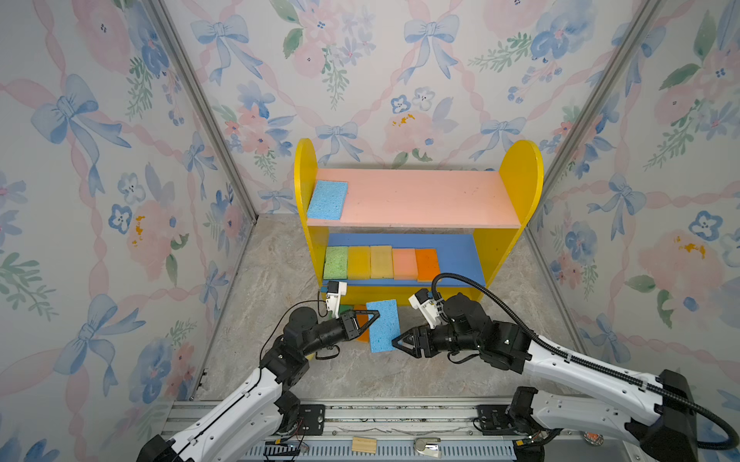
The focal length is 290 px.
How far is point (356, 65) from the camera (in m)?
0.829
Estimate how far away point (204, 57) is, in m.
0.800
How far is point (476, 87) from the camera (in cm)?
87.3
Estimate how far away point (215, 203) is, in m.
0.996
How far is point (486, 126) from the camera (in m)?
0.962
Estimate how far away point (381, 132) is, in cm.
98.6
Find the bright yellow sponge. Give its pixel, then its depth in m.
(359, 266), 0.873 m
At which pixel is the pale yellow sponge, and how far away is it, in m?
(381, 256), 0.892 m
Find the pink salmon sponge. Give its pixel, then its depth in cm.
(405, 268), 85.9 cm
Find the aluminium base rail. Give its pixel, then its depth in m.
(459, 430), 0.744 m
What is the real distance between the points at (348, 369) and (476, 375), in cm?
37.2
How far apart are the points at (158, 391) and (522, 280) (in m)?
1.147
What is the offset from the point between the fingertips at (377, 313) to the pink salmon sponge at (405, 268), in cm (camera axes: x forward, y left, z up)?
13.5, -8.5, 10.2
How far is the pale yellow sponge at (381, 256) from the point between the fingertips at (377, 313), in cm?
21.7
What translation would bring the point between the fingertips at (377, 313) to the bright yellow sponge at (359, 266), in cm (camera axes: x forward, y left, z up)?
14.9, 5.2, 10.7
